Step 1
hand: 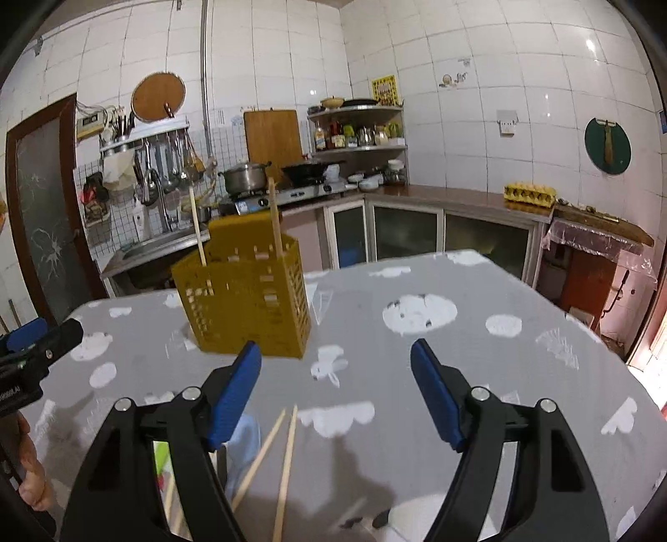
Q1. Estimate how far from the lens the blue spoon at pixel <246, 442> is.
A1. 18.8 cm.

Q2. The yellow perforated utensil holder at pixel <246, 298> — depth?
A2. 27.4 cm.

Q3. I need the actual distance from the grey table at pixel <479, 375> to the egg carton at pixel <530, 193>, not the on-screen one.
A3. 128.4 cm.

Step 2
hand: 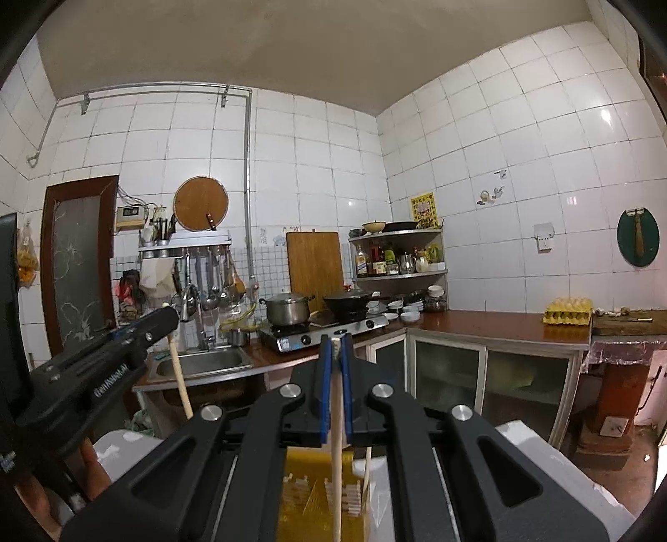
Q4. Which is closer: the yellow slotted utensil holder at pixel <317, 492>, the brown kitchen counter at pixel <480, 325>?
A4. The yellow slotted utensil holder.

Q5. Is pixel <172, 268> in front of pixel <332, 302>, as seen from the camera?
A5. Yes.

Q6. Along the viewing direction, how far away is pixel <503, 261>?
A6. 147.4 cm.

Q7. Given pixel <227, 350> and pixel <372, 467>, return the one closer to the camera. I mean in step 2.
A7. Pixel <372, 467>.

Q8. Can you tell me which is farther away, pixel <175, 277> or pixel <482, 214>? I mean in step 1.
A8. Pixel <482, 214>.

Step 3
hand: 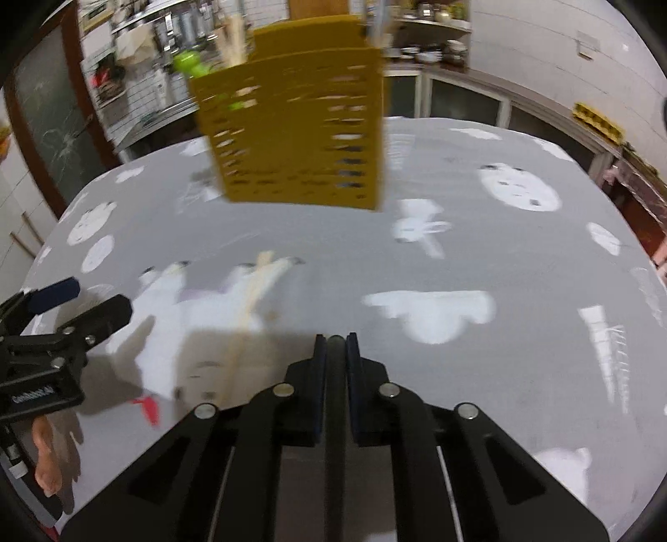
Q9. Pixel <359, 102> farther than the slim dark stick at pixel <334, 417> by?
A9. 3.3 cm.

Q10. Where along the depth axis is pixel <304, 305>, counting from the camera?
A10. 15.6 cm.

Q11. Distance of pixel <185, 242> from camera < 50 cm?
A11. Yes.

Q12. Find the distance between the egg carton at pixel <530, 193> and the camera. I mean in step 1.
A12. 101.2 cm.

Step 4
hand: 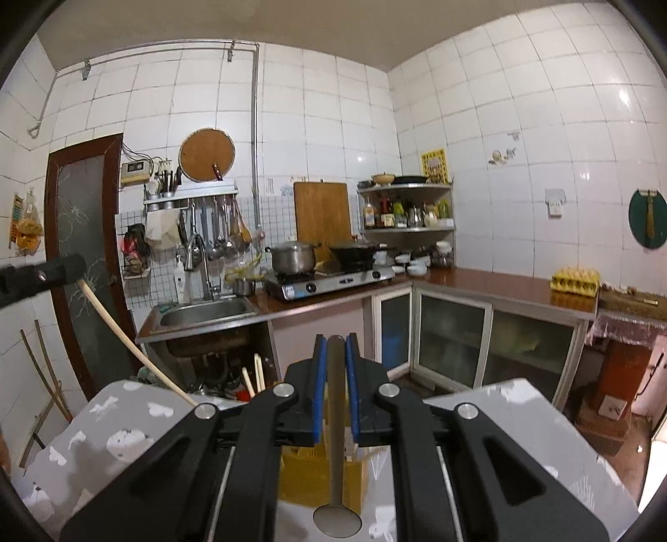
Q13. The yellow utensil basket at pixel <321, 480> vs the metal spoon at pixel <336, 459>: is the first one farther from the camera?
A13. Yes.

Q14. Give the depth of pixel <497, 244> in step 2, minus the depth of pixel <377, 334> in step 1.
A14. 117.2 cm.

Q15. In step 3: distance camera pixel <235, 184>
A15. 21.7 cm.

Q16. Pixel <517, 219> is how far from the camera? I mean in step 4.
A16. 135.2 cm.

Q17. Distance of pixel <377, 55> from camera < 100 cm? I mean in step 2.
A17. No.

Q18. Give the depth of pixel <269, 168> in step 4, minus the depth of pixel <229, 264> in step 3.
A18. 140.3 cm.

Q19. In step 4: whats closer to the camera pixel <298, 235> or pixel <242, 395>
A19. Pixel <242, 395>.

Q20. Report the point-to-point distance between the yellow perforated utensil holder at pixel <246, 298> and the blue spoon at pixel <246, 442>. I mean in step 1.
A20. 15.3 cm.

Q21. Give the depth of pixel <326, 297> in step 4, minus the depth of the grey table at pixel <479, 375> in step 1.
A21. 106.1 cm.

